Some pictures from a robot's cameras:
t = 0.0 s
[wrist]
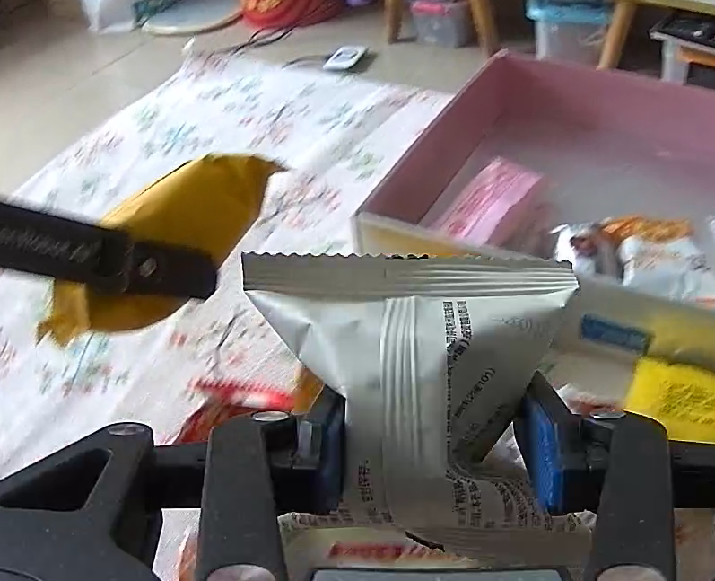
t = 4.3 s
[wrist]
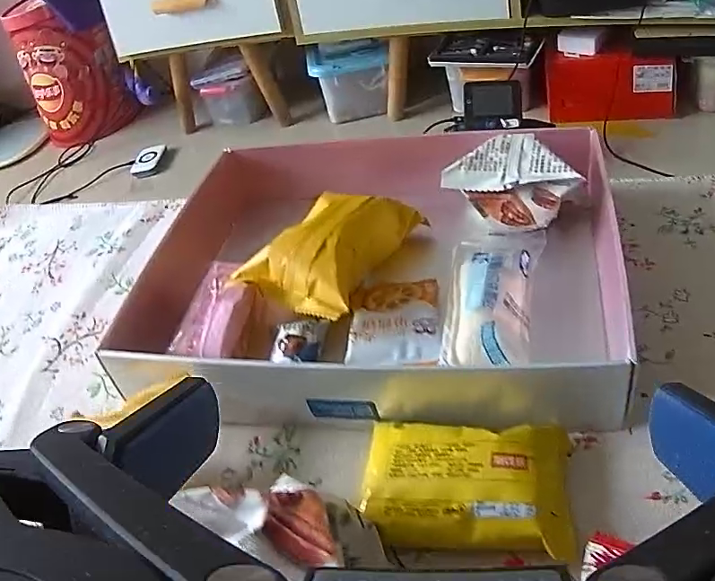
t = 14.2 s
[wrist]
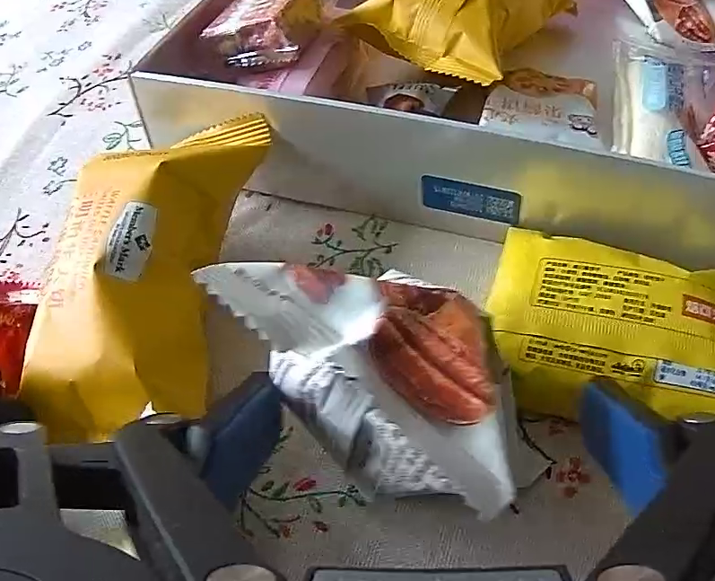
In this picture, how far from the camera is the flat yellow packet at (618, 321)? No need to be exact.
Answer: 17 cm
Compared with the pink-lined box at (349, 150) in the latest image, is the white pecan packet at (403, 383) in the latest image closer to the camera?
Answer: Yes
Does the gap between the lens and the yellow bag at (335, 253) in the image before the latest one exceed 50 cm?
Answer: No
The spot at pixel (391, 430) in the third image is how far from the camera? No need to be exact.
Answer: 12 cm
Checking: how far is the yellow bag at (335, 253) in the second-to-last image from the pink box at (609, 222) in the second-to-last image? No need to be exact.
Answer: 14 cm
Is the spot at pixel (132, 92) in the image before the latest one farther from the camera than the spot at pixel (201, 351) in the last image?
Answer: Yes
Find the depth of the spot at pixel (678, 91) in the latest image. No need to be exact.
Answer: 22 cm
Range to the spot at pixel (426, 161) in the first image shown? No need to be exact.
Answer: 35 cm
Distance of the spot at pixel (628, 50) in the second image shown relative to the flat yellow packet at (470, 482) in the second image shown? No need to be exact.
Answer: 97 cm
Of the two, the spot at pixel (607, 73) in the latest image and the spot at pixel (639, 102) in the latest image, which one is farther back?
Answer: The spot at pixel (607, 73) in the latest image
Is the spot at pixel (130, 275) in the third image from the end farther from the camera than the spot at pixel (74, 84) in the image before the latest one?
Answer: No
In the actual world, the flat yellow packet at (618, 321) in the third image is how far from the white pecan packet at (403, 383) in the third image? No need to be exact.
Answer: 8 cm
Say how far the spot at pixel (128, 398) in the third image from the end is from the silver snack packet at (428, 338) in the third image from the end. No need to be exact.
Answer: 23 cm
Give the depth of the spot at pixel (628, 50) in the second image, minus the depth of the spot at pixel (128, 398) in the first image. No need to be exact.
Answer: 69 cm
